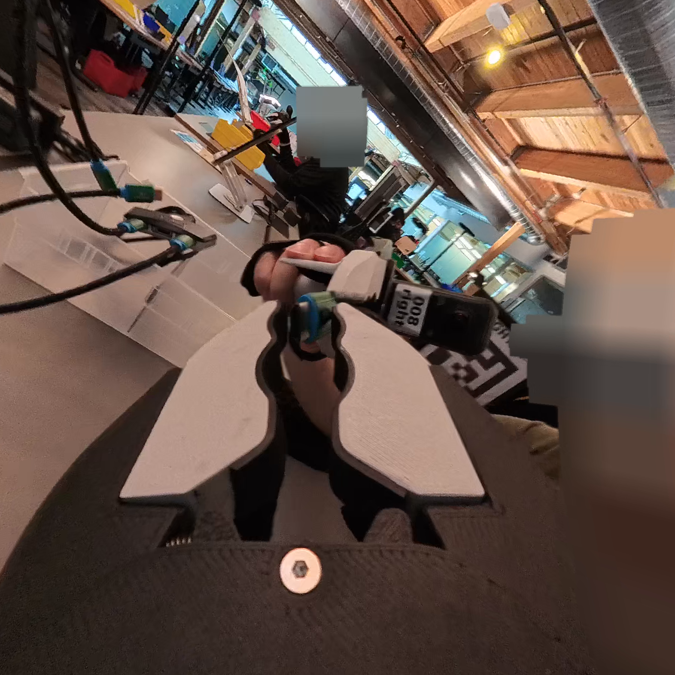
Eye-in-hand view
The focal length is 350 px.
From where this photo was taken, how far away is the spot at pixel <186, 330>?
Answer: The depth is 37.2 cm.
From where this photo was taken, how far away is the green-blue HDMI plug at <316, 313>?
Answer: The depth is 13.7 cm.
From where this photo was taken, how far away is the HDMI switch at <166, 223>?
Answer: The depth is 36.3 cm.
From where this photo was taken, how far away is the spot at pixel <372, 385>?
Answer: The depth is 8.9 cm.
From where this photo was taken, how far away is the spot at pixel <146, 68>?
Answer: The depth is 399.5 cm.
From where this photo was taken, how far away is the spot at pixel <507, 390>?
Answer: The depth is 85.0 cm.
